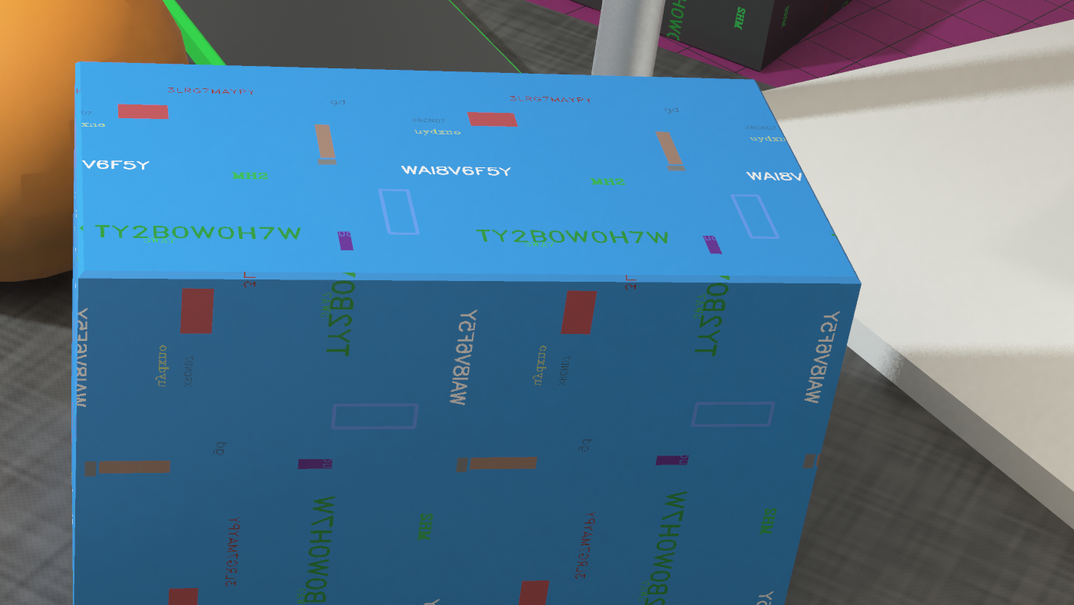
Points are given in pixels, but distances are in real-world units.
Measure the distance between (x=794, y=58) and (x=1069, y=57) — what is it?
0.232 feet

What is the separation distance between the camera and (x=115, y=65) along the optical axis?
378 mm

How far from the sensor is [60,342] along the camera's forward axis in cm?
43.6

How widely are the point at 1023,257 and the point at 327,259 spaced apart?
20.8cm

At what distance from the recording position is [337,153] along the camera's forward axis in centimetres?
36.3

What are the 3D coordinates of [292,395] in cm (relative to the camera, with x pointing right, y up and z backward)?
(-3.7, -1.4, -34.5)

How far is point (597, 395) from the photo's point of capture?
0.35m

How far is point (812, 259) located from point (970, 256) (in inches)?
5.74

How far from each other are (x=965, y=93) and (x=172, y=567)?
272mm

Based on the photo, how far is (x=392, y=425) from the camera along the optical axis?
0.35 m

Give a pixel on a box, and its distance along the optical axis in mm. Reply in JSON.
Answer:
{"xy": [443, 338], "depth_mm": 344}

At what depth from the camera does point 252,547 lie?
0.36m

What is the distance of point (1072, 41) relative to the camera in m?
0.59

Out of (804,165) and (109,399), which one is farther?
(804,165)

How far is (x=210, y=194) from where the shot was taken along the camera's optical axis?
0.35m

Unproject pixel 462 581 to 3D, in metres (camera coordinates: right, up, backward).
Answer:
(-0.012, -0.046, -0.372)

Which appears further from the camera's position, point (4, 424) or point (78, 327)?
point (4, 424)

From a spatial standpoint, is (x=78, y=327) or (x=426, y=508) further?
(x=426, y=508)
